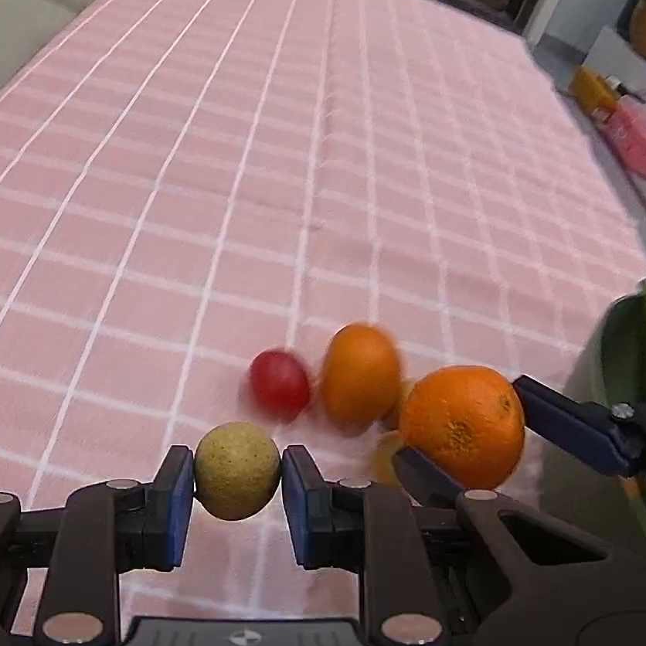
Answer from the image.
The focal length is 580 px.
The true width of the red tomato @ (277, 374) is 0.031 m.
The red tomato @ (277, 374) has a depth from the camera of 0.250 m.
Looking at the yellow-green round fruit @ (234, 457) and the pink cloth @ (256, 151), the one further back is the pink cloth.
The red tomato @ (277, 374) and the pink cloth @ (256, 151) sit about 0.203 m from each other.
